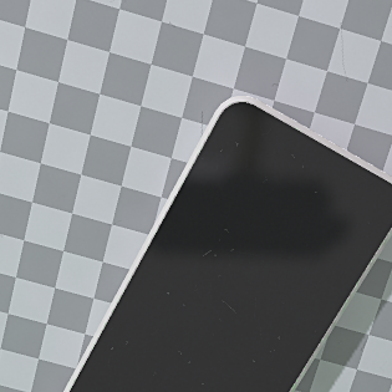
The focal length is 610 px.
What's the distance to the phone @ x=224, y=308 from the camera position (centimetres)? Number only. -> 21.7
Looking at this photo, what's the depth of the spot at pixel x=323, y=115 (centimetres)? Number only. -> 21.0
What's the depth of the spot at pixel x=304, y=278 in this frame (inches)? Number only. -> 8.4
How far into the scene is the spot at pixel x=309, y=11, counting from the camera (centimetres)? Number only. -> 20.4
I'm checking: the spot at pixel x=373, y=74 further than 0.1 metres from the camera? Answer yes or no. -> yes
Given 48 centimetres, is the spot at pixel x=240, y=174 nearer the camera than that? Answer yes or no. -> yes
